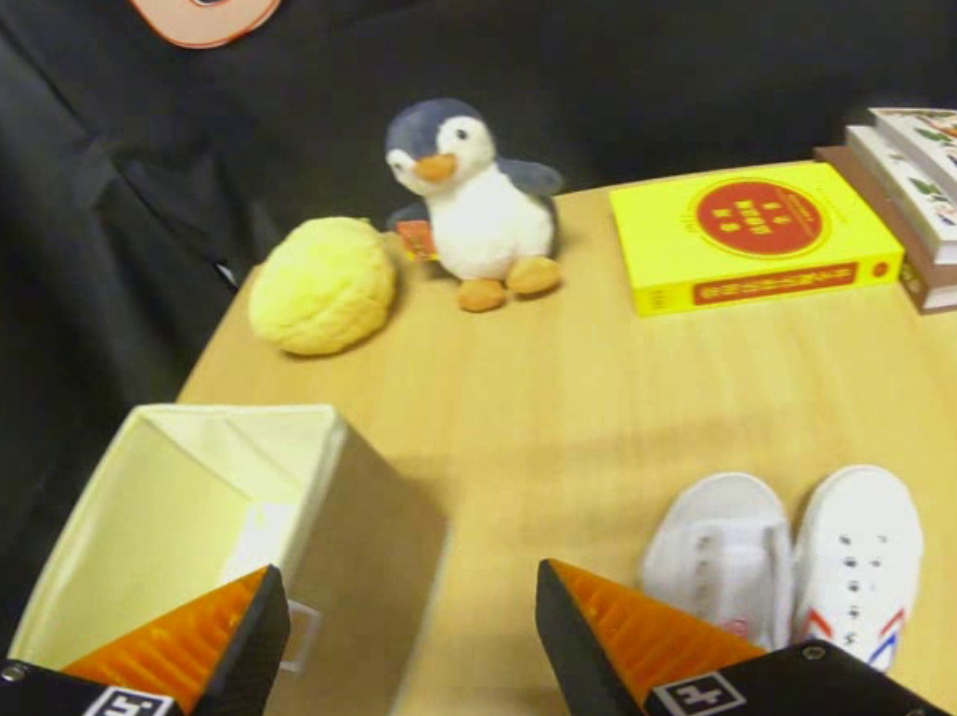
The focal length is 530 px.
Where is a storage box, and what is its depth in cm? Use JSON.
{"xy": [234, 487], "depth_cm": 40.8}
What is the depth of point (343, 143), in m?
0.742
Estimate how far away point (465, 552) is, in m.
0.346
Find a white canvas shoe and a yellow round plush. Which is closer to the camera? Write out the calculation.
White canvas shoe: pixel (718, 565), depth ≈ 24.2 cm
Yellow round plush: pixel (329, 276), depth ≈ 49.1 cm
Depths: 24.2 < 49.1
Answer: white canvas shoe
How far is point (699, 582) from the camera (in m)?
0.241
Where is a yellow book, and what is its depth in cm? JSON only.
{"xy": [762, 232], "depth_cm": 37.6}
